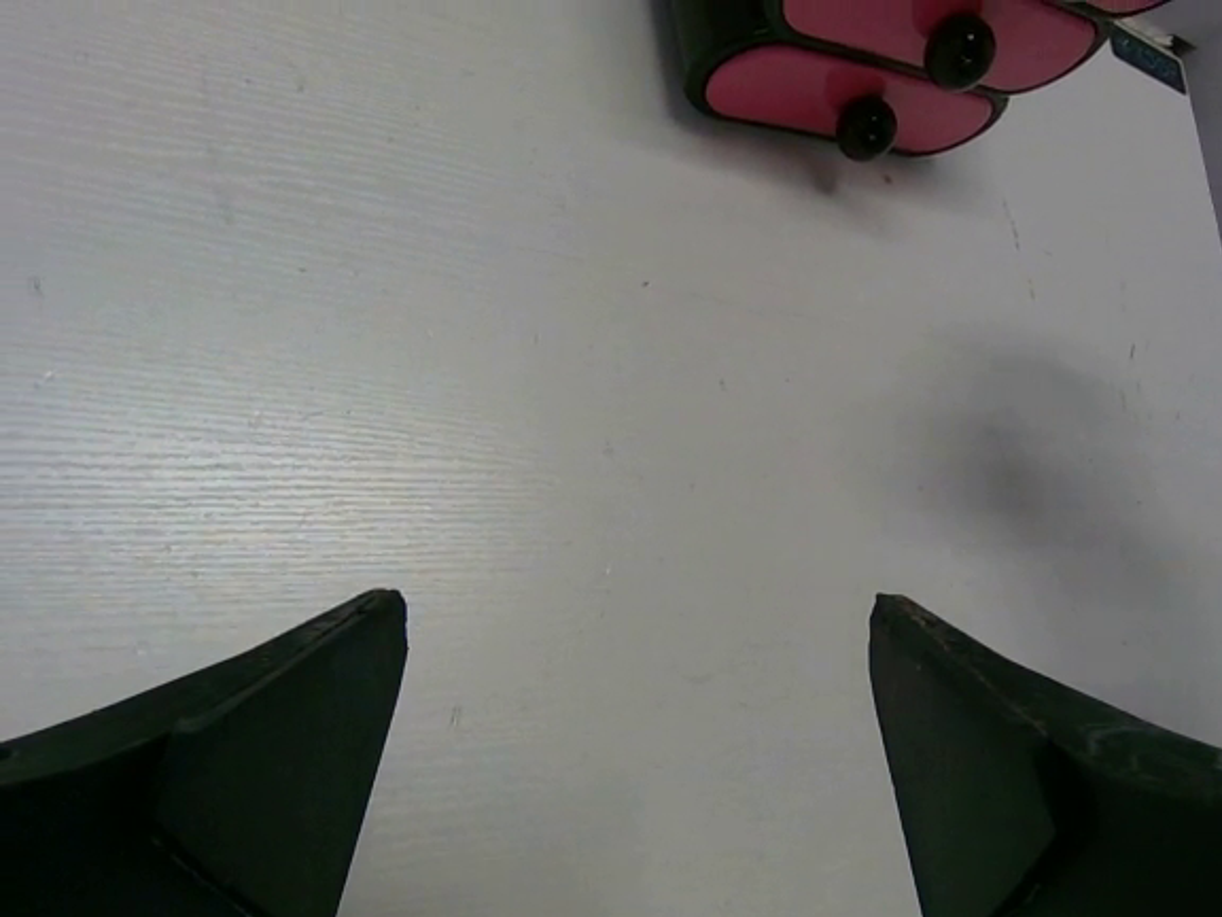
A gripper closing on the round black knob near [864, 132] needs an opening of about 0.029 m.
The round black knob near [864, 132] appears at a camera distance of 0.407 m.
